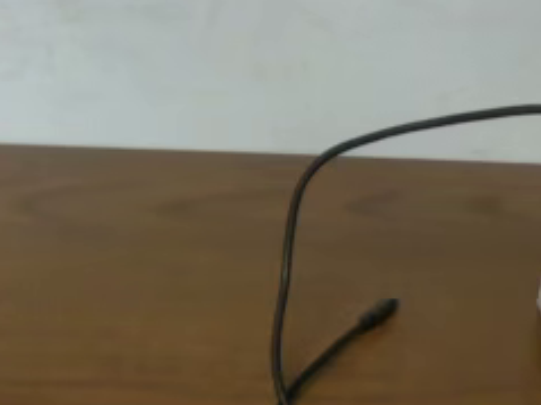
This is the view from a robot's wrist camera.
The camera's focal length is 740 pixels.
**I want to know how far point (277, 236) is from the camera.**
Roughly 48.6 centimeters

**Along the viewing direction, how far away is point (87, 363)?**
Roughly 37.8 centimeters

**Could you estimate how far point (521, 342) is from the camera?**
Roughly 37.3 centimeters

**Quick sanity check: point (275, 134) more than 40 centimeters out from the camera? Return a boolean.**
True

